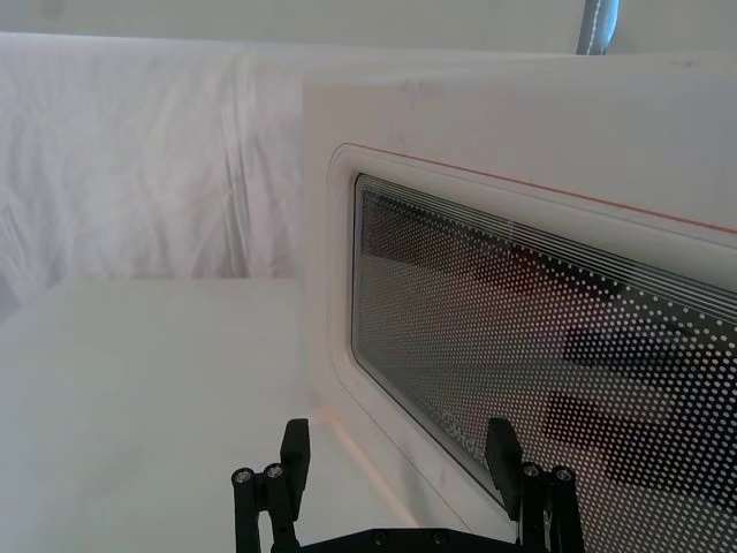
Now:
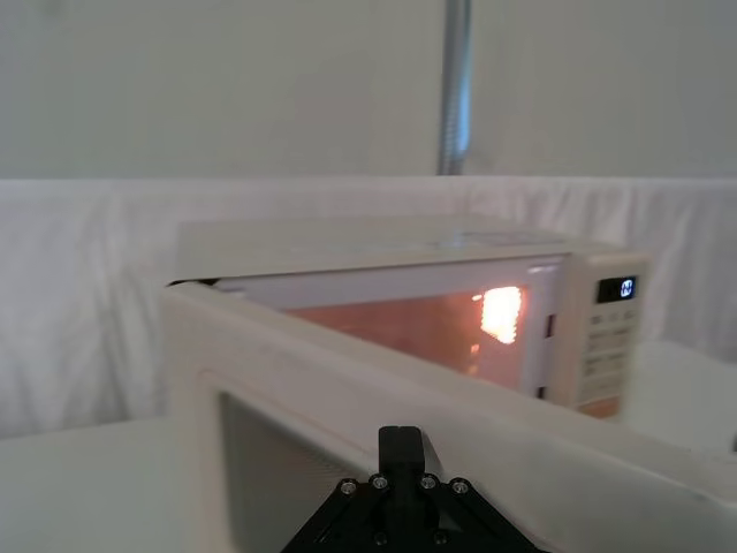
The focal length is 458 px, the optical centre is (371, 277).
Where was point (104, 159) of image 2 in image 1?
[234, 40]
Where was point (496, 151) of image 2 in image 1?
[650, 45]
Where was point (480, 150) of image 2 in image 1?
[630, 43]
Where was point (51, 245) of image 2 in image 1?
[189, 106]
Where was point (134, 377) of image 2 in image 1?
[255, 244]
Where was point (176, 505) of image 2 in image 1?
[293, 342]
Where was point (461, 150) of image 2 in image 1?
[606, 42]
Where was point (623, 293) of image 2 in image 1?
out of view
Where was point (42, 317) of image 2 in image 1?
[179, 176]
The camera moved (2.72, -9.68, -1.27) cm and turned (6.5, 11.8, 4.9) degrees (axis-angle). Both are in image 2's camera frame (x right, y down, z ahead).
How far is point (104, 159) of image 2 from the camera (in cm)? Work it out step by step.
In image 1: (234, 40)
Lens distortion: small
Corrected for the turn = (234, 40) rotated by (-6.5, -11.8, -4.9) degrees = (114, 101)
Shift in y = 101 - 159 = -58 px
Pixels from centre = 101 - 277 = -176 px
Depth = (focal length * move down - pixels from centre * move ahead) / shift = (458 * (-9.68) - (-176) * (-1.27)) / (-58) = (-4433.44 - 223.52) / (-58) = -4656.96 / (-58) = 80.3 cm
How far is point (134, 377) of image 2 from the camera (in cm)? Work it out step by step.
In image 1: (255, 244)
Lens distortion: small
Corrected for the turn = (255, 244) rotated by (-6.5, -11.8, -4.9) degrees = (147, 311)
Shift in y = 311 - 377 = -66 px
Pixels from centre = 311 - 277 = 34 px
Depth = (focal length * move down - pixels from centre * move ahead) / shift = (458 * (-9.68) - 34 * (-1.27)) / (-66) = (-4433.44 - (-43.18)) / (-66) = -4390.26 / (-66) = 66.5 cm
